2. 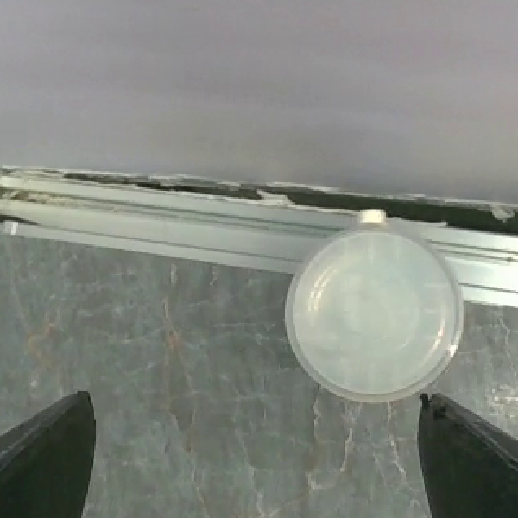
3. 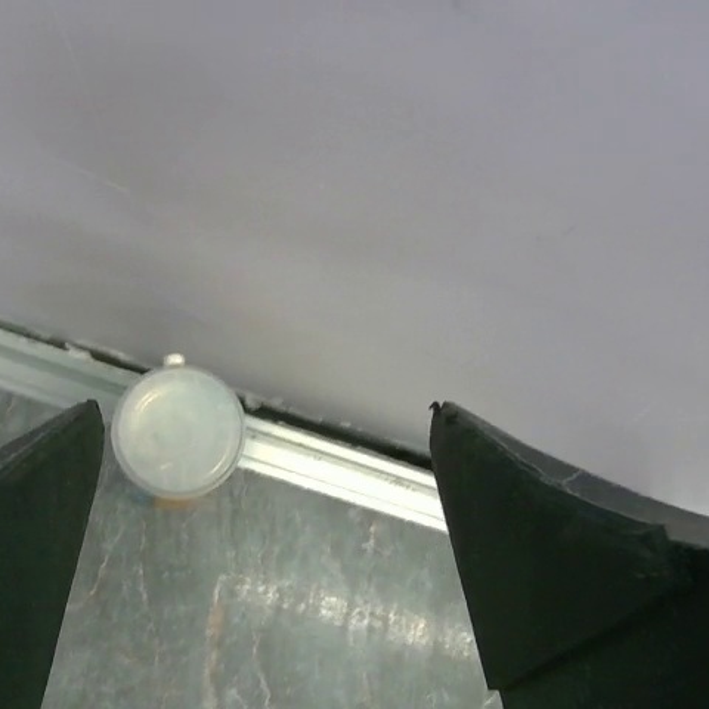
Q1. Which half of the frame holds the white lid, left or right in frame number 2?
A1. right

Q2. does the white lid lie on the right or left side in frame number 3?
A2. left

